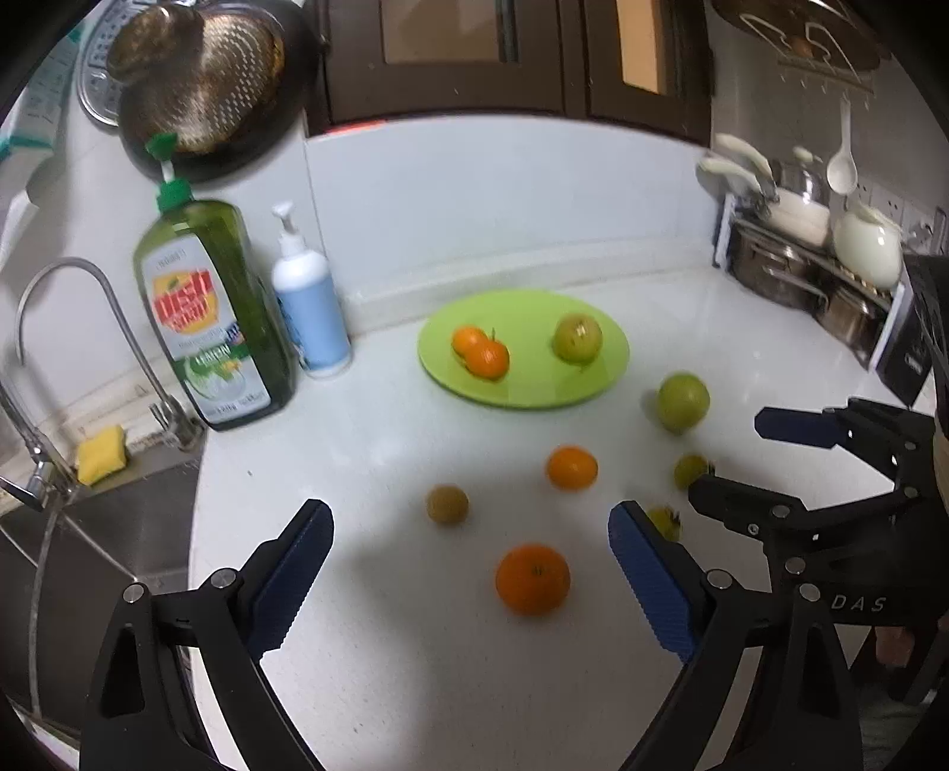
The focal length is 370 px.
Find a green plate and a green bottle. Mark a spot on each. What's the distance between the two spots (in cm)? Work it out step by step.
Green plate: pixel (522, 316), depth ≈ 42.8 cm
Green bottle: pixel (212, 322), depth ≈ 24.5 cm
Gap in the image plane ≈ 28.1 cm
Depth gap = 42.8 − 24.5 = 18.3 cm
Distance = √(gap in the image plane² + depth gap²) = √(28.1² + 18.3²) = 33.5 cm
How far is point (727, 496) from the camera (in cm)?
11.3
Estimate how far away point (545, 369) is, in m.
0.351
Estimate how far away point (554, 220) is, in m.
0.452
